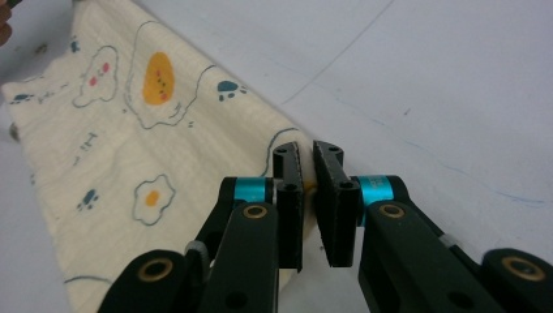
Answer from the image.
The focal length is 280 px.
> please estimate depth for the spot at pixel (68, 47)
Answer in m. Number only.
0.283
> How much more remote from the camera is the spot at pixel (104, 78) than the cloth near (131, 150), in m? Number only.
0.046
> the depth at the spot at pixel (120, 137), in m? Number only.
0.196
